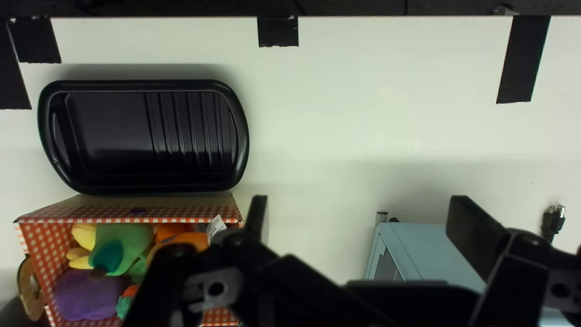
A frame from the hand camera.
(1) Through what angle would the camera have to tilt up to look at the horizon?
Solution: around 65°
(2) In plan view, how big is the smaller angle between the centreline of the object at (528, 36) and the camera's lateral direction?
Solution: around 87°
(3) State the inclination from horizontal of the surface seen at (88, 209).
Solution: around 78°
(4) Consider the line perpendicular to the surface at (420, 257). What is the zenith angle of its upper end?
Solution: around 85°
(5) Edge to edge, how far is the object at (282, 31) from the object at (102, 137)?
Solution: around 63 mm
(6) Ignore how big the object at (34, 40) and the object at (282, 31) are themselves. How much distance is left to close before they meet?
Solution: around 241 mm
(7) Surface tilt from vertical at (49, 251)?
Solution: around 13°
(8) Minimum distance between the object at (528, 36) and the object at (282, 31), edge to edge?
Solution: around 274 mm
